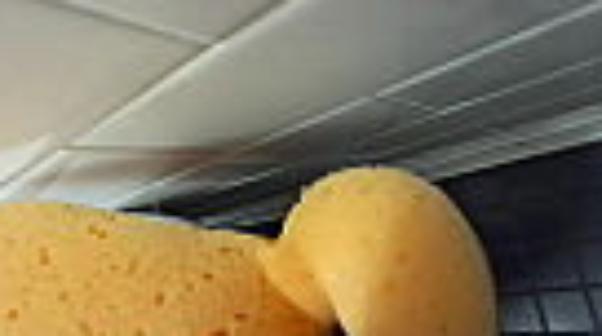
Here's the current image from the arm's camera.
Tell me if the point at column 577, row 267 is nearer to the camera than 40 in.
Yes.

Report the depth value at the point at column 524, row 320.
About 18.3 in.

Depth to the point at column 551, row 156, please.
About 17.7 in.

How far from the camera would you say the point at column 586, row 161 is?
About 16.9 in.

